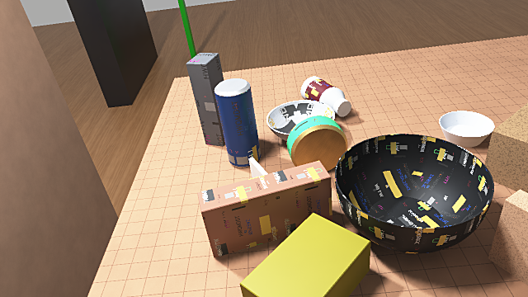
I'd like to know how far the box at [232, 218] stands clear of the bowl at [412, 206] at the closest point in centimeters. 0.4
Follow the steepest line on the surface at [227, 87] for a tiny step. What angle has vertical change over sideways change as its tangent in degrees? 0
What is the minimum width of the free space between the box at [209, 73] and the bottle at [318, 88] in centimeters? 15.3
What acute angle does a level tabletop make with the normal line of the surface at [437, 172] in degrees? 29
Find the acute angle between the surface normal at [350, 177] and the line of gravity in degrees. 67
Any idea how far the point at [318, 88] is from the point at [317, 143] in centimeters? 19.4
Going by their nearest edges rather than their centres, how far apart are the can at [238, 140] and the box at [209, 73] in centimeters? 3.2
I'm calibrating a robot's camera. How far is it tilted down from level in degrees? 34
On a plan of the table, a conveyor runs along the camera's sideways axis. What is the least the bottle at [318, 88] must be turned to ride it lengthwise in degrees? 62
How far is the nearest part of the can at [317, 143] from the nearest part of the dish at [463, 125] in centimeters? 15.7
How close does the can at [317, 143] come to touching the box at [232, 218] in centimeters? 6.4
